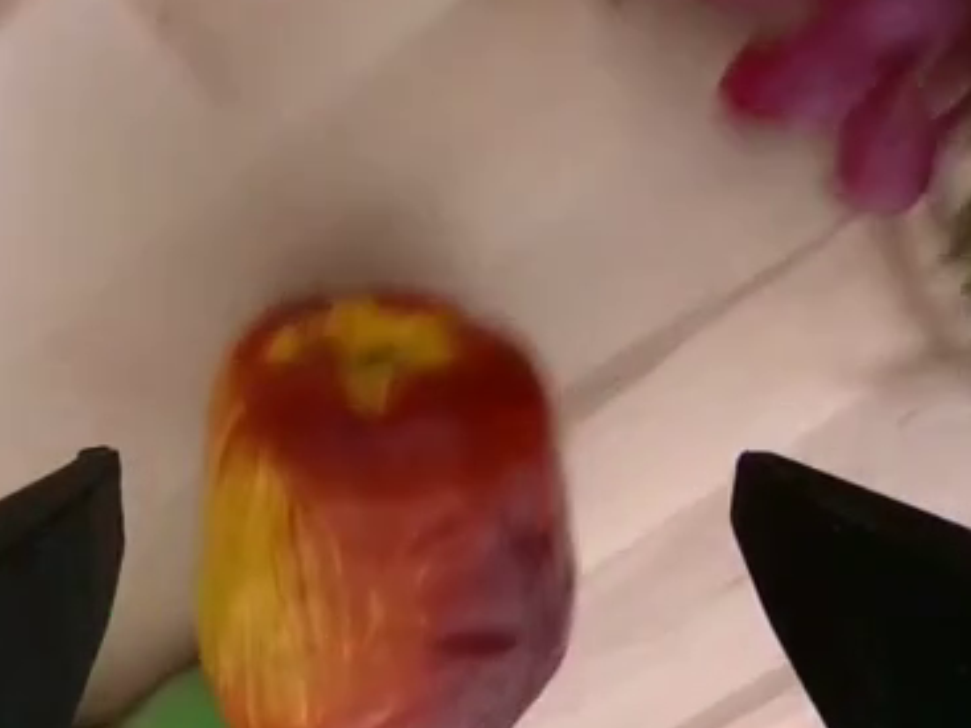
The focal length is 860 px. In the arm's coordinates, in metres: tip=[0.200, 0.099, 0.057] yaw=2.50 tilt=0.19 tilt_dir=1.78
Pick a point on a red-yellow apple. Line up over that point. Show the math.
Red-yellow apple: at (384, 538)
Going straight down, the gripper lands at: (397, 357)
Error right in the image ~ -0.005 m
Error up in the image ~ -0.018 m
Image right, in the arm's axes = (cos(yaw), sin(yaw)) = (cos(2.50), sin(2.50)) = (-0.801, 0.598)
Image up, in the arm's axes = (-sin(yaw), cos(yaw)) = (-0.598, -0.801)
Move = error right * image right + error up * image up = -0.005 * (-0.801, 0.598) + (-0.018) * (-0.598, -0.801) = (0.015, 0.011) m
Target = tip + move = (0.200, 0.099) + (0.015, 0.011) = (0.215, 0.110) m
Distance to move = sqrt(0.015**2 + 0.011**2) = 0.019 m
Lined up before moving (within 0.02 m)? 0.019 < 0.02, so yes
